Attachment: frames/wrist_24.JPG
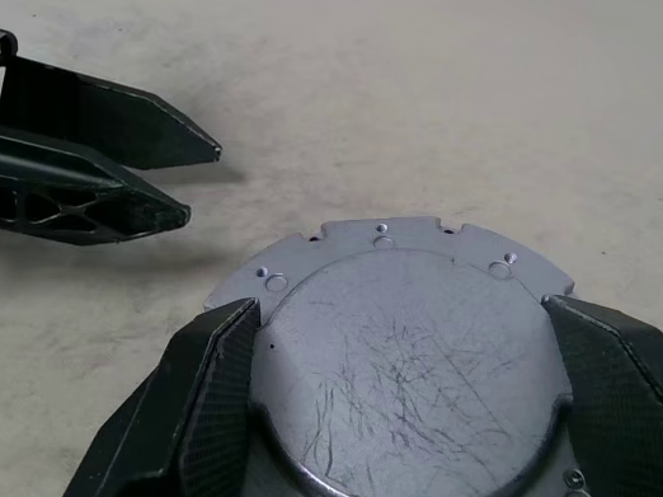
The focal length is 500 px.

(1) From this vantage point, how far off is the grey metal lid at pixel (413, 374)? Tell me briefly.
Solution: 0.092 meters or so.
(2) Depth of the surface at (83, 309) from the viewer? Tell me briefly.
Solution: Looks like 0.133 meters.
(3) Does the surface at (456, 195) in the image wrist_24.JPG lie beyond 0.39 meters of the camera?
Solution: No.
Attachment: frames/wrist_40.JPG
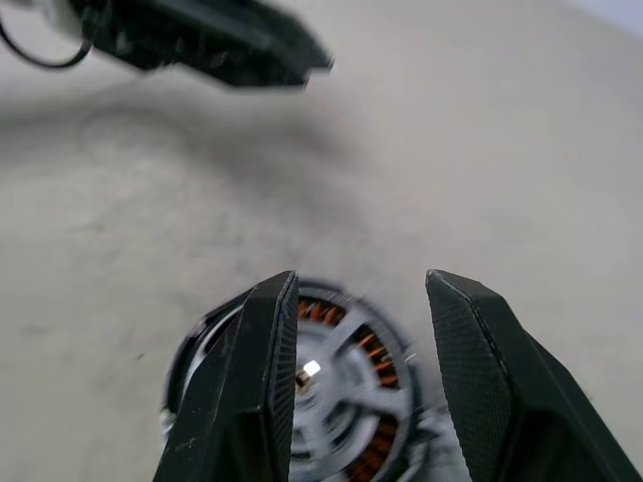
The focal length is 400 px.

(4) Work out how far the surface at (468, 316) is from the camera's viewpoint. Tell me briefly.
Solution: Approximately 0.075 meters.
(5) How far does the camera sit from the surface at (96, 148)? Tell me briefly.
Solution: Depth: 0.235 meters.
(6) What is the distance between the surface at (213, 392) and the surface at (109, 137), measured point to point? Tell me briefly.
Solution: approx 0.227 meters
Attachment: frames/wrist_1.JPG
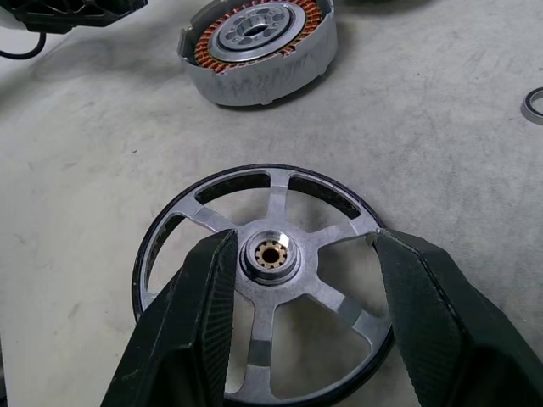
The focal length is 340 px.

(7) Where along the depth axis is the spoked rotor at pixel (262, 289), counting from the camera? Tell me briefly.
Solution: I'd say 0.099 meters.
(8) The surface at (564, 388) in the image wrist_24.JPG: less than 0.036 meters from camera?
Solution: No.
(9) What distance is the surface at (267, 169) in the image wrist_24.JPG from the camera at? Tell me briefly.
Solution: Looks like 0.179 meters.
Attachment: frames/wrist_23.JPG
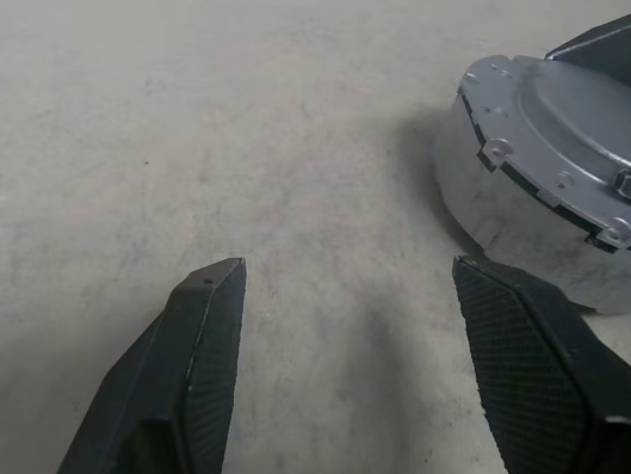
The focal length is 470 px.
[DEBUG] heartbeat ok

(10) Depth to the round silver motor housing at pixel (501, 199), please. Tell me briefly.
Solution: Depth: 0.123 meters.
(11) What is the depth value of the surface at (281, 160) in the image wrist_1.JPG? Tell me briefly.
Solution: Somewhere near 0.155 meters.
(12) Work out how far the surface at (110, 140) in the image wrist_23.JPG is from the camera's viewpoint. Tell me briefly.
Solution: 0.147 meters, roughly.
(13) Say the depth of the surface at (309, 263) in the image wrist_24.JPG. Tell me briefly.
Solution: Approximately 0.115 meters.
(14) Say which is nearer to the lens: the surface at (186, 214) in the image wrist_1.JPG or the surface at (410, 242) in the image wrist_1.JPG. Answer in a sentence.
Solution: The closer one is the surface at (410, 242) in the image wrist_1.JPG.
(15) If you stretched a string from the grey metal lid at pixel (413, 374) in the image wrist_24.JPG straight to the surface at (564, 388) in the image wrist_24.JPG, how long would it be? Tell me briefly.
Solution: Estimated: 0.027 meters.
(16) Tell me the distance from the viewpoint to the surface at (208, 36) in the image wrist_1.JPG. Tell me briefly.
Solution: Looks like 0.198 meters.
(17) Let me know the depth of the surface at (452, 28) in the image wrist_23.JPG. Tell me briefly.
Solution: Around 0.258 meters.
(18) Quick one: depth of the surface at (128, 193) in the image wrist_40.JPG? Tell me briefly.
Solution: It's roughly 0.217 meters from the lens.
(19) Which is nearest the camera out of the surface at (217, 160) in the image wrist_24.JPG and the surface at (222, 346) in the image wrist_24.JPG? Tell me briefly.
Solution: The surface at (222, 346) in the image wrist_24.JPG.
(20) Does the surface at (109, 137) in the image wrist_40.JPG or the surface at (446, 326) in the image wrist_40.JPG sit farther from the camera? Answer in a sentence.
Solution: The surface at (109, 137) in the image wrist_40.JPG is the farther one.
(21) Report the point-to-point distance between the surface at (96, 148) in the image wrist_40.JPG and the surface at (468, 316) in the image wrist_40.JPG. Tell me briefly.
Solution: Looks like 0.237 meters.
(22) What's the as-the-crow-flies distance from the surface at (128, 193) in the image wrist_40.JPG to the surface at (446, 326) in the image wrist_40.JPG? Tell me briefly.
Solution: approx 0.190 meters
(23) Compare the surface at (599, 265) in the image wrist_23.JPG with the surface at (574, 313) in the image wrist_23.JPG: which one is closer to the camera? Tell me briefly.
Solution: The surface at (574, 313) in the image wrist_23.JPG.
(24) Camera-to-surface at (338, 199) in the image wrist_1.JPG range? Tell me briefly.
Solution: About 0.123 meters from the camera.
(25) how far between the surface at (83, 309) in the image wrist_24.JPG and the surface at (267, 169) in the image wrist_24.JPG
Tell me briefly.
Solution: Just about 0.077 meters.
